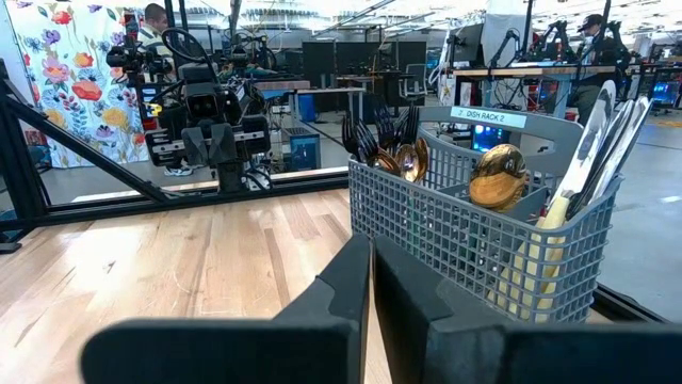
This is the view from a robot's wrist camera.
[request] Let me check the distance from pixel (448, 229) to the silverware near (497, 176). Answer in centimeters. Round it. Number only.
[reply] 9
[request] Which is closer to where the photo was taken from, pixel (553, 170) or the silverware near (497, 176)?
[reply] silverware near (497, 176)
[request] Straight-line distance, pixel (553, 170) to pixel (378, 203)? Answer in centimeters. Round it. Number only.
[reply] 20
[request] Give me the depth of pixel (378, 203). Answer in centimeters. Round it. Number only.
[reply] 46
